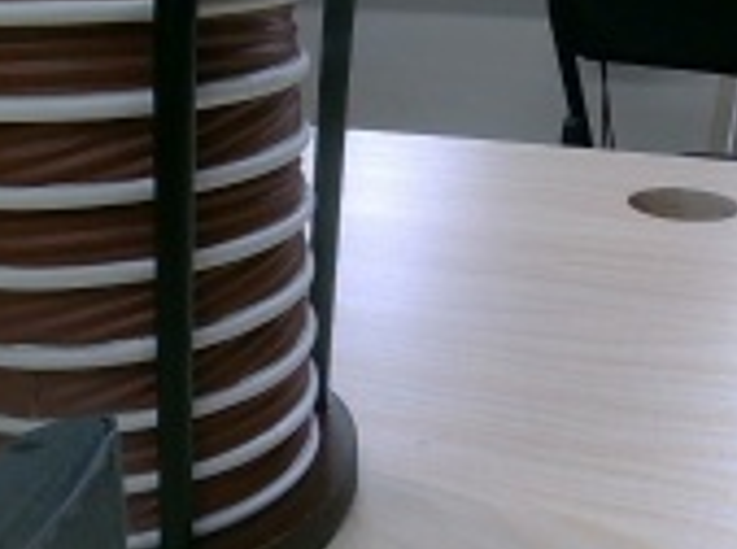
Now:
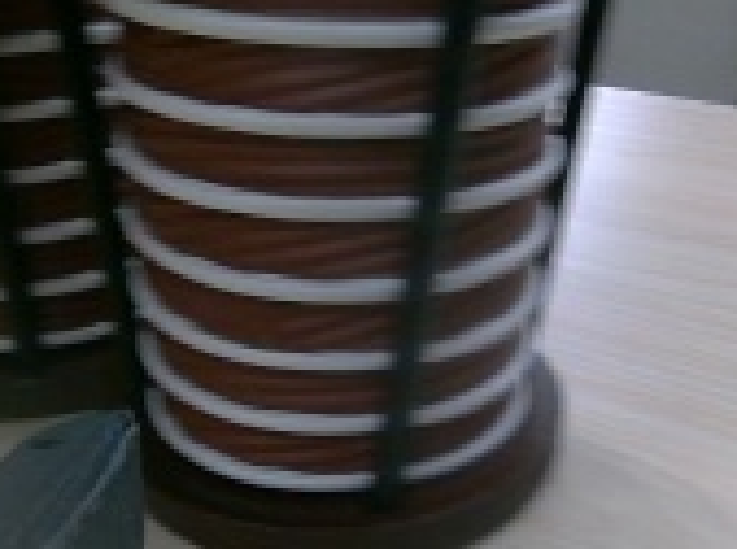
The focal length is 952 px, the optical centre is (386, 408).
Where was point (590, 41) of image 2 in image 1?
[337, 96]
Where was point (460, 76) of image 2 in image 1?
[182, 140]
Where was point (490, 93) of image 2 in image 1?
[223, 153]
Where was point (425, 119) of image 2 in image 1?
[152, 184]
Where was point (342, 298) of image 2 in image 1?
[101, 362]
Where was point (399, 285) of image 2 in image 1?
[153, 344]
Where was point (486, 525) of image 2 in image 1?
out of view
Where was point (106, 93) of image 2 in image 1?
out of view
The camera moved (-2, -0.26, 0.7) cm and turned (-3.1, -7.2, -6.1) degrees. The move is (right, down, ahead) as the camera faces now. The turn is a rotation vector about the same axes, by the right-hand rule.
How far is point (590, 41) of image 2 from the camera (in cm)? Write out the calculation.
In image 1: (337, 96)
Lens distortion: small
With the camera's turn undone = (337, 96) rotated by (3.1, 7.2, 6.1) degrees = (494, 40)
Parallax in x = 494 - 590 = -96 px
Pixels from centre = 494 - 386 = 108 px
Depth = (focal length * move right - pixels from centre * move ahead) / parallax = (952 * (-2) - 108 * 0.7) / (-96) = (-1904 - 75.6) / (-96) = -1979.6 / (-96) = 20.6 cm
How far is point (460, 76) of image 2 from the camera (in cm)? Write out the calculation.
In image 1: (182, 140)
Lens distortion: small
With the camera's turn undone = (182, 140) rotated by (3.1, 7.2, 6.1) degrees = (334, 75)
Parallax in x = 334 - 460 = -126 px
Pixels from centre = 334 - 386 = -52 px
Depth = (focal length * move right - pixels from centre * move ahead) / parallax = (952 * (-2) - (-52) * 0.7) / (-126) = (-1904 - (-36.4)) / (-126) = -1867.6 / (-126) = 14.8 cm
